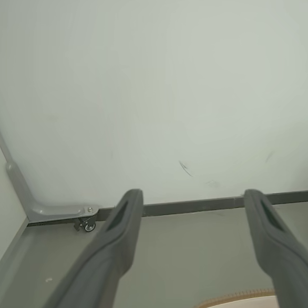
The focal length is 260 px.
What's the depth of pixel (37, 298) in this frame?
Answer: about 63.6 cm
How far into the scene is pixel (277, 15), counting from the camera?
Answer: about 57.5 cm
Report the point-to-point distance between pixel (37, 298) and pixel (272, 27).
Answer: about 86.8 cm
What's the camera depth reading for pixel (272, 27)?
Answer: about 58.7 cm
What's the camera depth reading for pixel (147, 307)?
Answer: about 57.1 cm
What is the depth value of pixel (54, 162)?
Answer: about 78.6 cm
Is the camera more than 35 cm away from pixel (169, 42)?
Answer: yes
